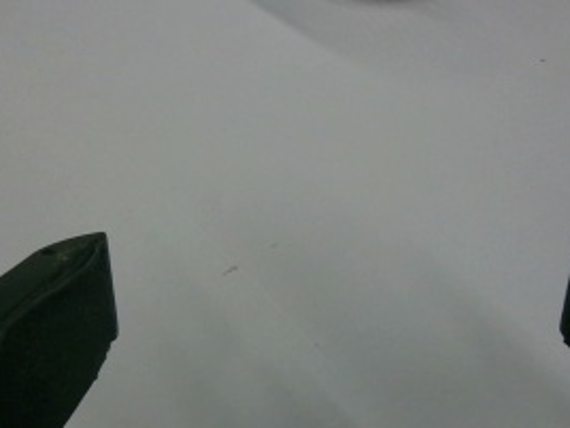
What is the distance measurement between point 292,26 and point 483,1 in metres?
0.130

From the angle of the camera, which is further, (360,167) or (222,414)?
(360,167)

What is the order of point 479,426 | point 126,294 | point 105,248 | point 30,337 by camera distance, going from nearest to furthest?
point 30,337
point 105,248
point 479,426
point 126,294

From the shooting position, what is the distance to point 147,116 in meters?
0.224

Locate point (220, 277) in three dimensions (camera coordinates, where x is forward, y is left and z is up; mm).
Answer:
(170, 24, -23)

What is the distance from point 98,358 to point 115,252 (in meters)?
0.102

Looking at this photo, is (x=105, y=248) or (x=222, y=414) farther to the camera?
(x=222, y=414)

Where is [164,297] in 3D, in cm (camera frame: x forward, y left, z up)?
(16.5, 4.2, -2.9)

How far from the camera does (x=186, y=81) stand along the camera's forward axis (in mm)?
240

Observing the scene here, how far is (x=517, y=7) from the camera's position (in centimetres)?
29.3

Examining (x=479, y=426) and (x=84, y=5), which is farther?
(x=84, y=5)

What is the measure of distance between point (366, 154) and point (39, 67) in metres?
0.177

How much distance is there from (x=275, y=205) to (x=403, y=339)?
7.3cm

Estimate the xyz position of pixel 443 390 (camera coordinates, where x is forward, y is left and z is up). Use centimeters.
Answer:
(14.6, -5.1, -5.7)

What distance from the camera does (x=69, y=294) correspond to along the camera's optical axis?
0.072 m

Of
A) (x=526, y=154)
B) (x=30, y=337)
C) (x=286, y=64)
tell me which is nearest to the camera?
(x=30, y=337)

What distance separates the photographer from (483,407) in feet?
0.468

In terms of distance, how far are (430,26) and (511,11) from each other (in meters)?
0.060

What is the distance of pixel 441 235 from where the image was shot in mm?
183

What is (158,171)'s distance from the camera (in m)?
0.202

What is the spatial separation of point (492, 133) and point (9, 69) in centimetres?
24.7

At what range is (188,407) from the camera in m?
0.142

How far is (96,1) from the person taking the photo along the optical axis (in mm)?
288
